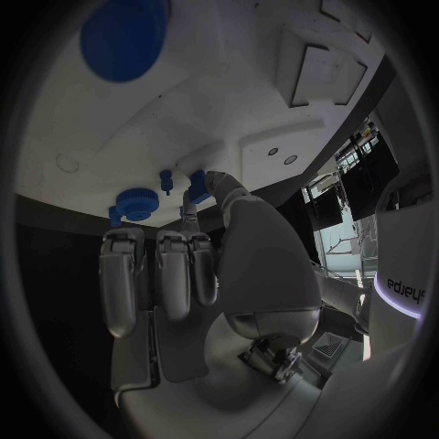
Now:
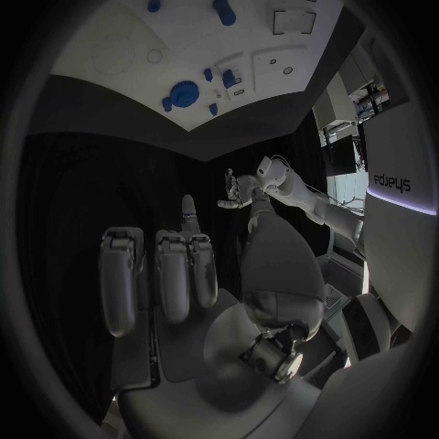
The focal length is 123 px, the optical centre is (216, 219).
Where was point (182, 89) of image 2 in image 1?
[131, 201]
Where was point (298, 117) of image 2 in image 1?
[289, 195]
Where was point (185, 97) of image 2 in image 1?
[136, 212]
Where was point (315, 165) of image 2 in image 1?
[301, 224]
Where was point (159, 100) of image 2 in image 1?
[104, 208]
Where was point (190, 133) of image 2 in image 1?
[161, 227]
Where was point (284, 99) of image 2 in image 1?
[278, 185]
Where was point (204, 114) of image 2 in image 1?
[174, 214]
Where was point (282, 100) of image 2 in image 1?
[274, 186]
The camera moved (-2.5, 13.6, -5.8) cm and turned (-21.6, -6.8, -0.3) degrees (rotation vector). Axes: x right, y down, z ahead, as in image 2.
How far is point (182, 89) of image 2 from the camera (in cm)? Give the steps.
In image 1: (131, 201)
Lens distortion: too large to triangulate
Estimated depth: about 18.0 cm
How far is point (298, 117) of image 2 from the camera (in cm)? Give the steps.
In image 1: (289, 195)
Lens distortion: too large to triangulate
Estimated depth: about 40.0 cm
